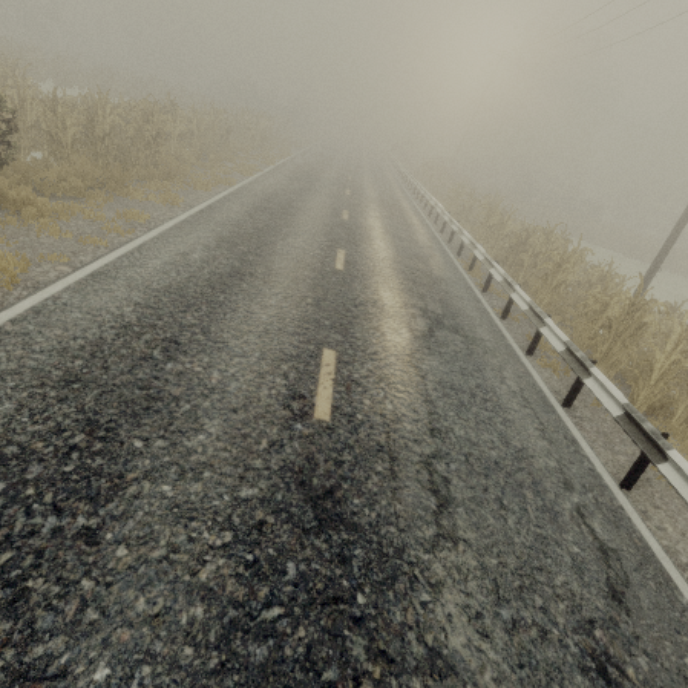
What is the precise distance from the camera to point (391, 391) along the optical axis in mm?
6122

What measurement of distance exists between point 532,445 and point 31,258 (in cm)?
757

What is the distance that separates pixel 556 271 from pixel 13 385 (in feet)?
36.5

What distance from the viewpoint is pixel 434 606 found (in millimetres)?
3333

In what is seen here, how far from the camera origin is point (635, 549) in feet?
15.5

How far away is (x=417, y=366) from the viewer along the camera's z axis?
7049mm

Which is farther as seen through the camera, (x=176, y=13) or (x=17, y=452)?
(x=176, y=13)

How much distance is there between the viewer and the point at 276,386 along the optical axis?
17.9ft

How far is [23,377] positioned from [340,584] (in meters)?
3.45

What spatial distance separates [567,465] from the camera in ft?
19.1

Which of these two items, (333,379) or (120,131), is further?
(120,131)

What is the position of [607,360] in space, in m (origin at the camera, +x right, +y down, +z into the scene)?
(5.12, 0.35, 9.49)

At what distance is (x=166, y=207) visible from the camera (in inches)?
481

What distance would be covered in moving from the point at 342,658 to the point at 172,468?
1958 mm

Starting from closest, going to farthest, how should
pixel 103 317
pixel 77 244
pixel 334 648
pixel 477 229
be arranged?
1. pixel 334 648
2. pixel 103 317
3. pixel 77 244
4. pixel 477 229

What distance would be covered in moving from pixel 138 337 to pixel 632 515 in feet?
19.4

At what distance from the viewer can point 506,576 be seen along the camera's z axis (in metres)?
3.79

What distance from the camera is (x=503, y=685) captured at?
2.92 metres

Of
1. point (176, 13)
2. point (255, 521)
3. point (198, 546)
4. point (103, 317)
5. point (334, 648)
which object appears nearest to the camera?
point (334, 648)

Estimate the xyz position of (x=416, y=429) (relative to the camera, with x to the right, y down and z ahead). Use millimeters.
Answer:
(811, 980, 5451)

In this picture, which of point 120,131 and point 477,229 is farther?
point 477,229
